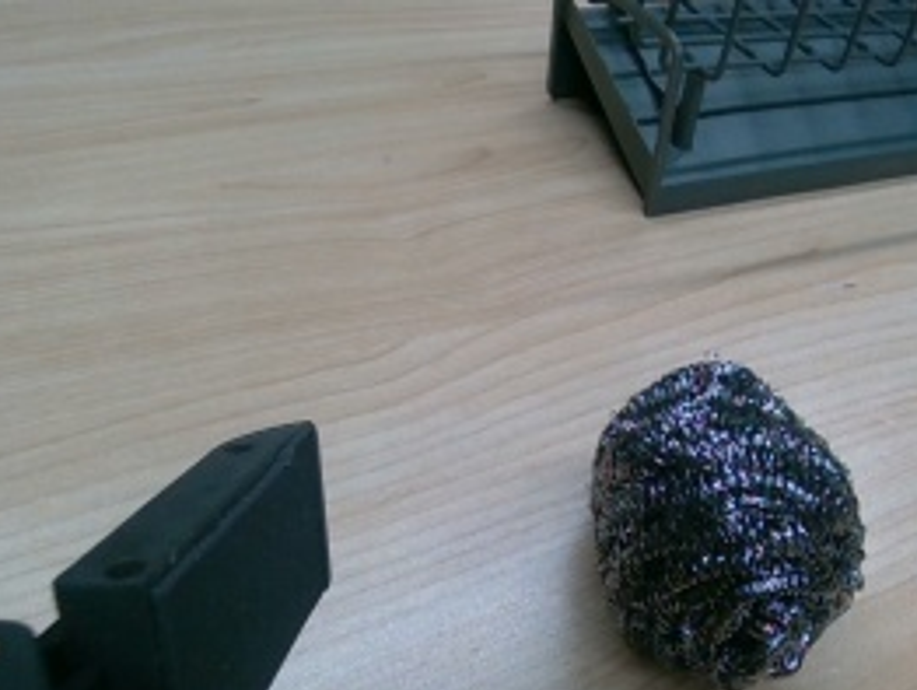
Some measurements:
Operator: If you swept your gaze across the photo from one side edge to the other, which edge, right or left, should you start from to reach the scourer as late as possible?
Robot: left
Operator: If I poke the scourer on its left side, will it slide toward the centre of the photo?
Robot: no
